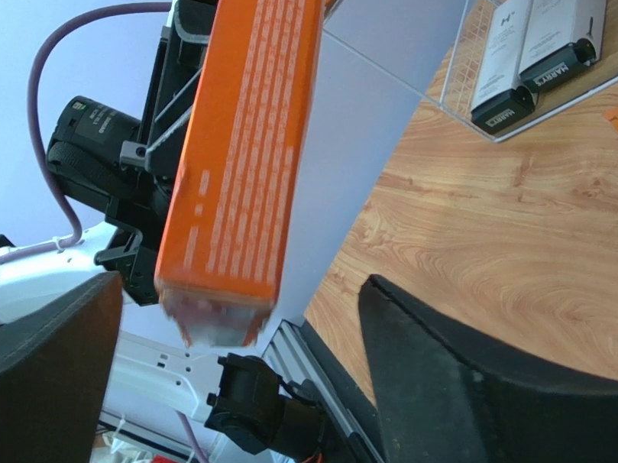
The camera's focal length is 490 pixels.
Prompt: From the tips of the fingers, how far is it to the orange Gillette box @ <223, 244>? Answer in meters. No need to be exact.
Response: About 0.06 meters.

